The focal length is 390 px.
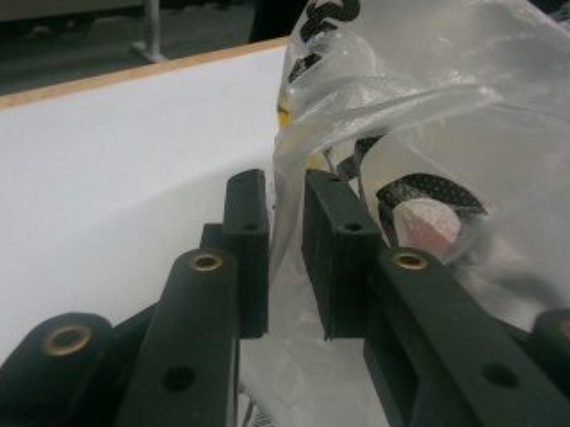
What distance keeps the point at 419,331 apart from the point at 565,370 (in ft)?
0.069

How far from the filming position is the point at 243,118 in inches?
13.83

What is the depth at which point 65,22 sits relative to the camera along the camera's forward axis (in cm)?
174.6

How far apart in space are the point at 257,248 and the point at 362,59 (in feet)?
0.343

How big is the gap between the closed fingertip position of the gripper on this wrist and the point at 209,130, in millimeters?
236

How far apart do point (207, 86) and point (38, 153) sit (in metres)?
0.177

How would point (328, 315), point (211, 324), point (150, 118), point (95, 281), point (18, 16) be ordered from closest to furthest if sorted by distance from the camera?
point (211, 324) → point (328, 315) → point (95, 281) → point (150, 118) → point (18, 16)

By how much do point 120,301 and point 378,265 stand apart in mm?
161

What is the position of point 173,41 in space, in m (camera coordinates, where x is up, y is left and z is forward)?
(0.865, 0.561, 1.903)

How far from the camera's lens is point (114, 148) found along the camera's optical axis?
0.928 ft

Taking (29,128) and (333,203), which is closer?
(333,203)

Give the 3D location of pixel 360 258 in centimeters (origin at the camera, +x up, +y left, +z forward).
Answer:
(-1.0, -1.6, 8.4)

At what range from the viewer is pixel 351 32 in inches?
6.15

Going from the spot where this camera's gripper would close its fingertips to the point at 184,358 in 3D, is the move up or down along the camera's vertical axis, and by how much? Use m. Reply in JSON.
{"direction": "down", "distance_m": 0.025}

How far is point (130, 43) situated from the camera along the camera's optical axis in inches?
73.24

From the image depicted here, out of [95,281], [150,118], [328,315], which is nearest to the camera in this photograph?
[328,315]

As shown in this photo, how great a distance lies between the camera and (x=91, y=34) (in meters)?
1.858

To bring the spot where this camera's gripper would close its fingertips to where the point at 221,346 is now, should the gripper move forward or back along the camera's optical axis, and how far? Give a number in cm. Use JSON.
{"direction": "back", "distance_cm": 5.1}

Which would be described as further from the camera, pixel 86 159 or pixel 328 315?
pixel 86 159

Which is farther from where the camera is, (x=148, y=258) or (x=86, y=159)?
(x=86, y=159)

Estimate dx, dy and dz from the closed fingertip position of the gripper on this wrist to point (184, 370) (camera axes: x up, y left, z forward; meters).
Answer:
(-0.027, 0.011, -0.055)

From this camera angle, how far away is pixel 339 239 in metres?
0.082

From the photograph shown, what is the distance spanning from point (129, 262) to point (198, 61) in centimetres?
28.9

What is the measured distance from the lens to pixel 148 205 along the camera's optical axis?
24.9 centimetres

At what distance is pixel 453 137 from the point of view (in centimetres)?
15.8

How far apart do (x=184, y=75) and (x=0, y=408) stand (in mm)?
386

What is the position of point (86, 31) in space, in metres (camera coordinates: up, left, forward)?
(0.921, 1.001, 1.871)
